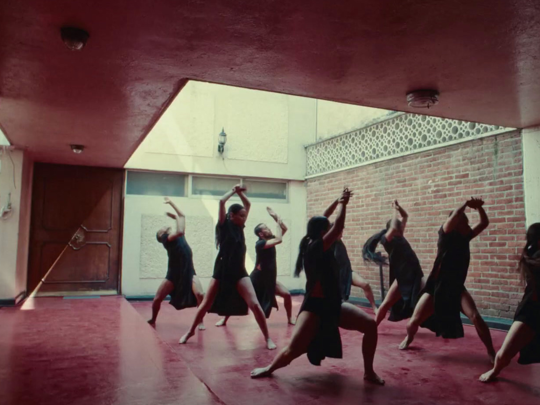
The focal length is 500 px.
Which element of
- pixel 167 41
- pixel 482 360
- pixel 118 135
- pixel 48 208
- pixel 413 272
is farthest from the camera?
pixel 48 208

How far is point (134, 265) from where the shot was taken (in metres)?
10.0

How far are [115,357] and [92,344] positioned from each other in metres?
0.73

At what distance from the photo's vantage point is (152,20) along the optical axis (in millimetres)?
3403

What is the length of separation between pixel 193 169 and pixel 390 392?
24.6ft

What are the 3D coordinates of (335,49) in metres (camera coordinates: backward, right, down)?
(-3.81, 0.51, -1.18)

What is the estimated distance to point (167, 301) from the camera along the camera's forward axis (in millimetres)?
9731

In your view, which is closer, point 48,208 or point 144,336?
point 144,336

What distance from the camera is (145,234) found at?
1013 centimetres

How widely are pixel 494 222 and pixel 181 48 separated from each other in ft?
15.2

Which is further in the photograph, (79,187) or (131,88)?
(79,187)

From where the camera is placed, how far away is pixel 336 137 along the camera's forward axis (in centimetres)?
1003

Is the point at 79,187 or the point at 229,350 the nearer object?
the point at 229,350

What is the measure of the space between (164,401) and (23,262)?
23.1ft

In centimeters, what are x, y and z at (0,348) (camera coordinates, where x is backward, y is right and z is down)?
(-494, -250, 135)

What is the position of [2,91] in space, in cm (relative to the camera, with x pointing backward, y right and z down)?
(-518, -261, -110)

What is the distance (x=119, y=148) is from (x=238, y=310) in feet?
11.9

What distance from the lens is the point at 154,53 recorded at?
403 cm

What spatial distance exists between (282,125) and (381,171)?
316 centimetres

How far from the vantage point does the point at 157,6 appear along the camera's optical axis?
3192 mm

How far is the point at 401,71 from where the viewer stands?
4263mm

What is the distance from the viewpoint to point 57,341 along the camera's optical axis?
525 cm

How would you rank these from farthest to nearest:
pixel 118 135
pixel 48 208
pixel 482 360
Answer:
pixel 48 208
pixel 118 135
pixel 482 360
